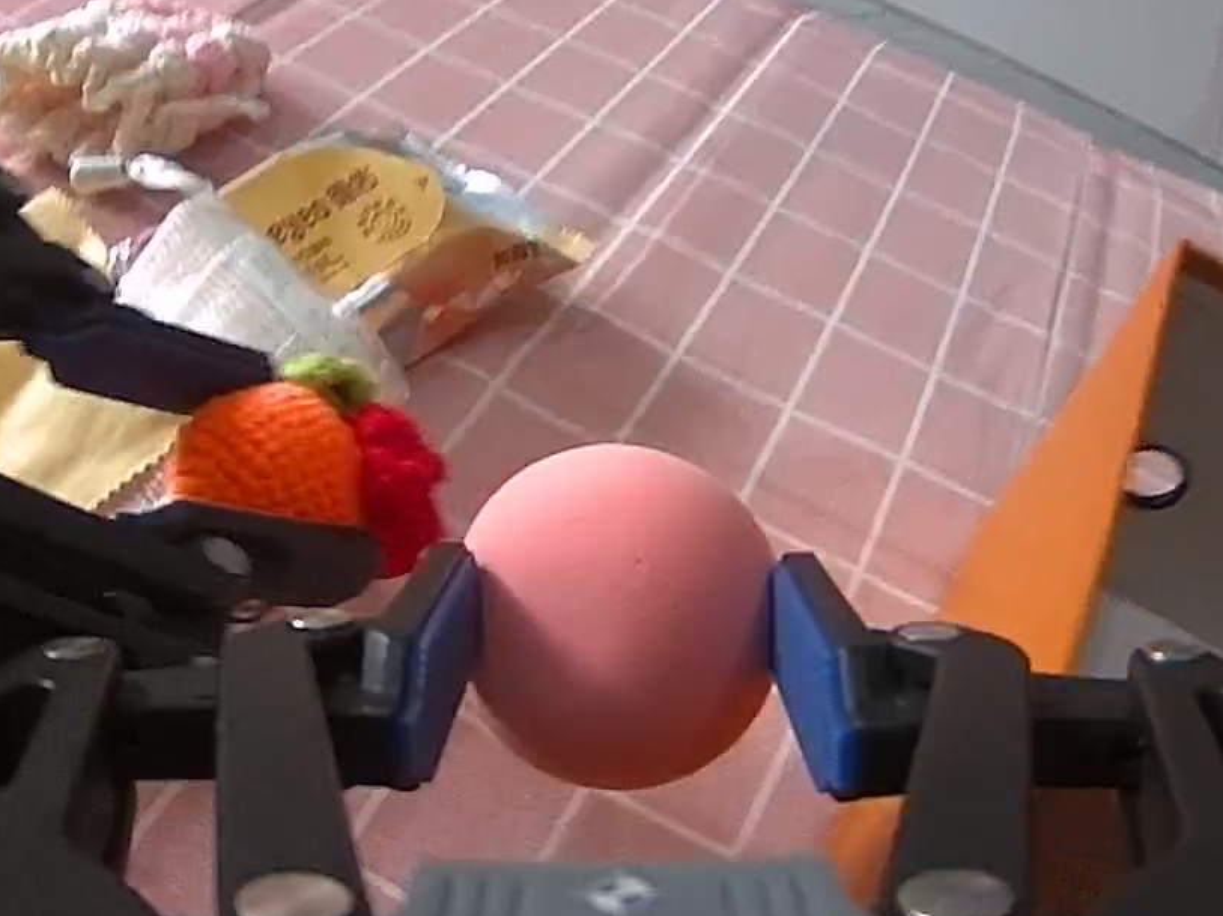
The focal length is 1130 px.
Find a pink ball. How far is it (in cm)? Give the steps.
Pixel: (625, 606)
Opposite edges: (622, 444), (622, 791)
Size in pixels = 791 - 444 = 347 px
True size ≈ 4.8 cm
Distance = focal length * true size / size in pixels = 1130 * 4.8 / 347 = 15.6 cm
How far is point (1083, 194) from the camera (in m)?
0.464
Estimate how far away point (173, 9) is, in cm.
42.0
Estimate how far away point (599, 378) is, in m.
0.329
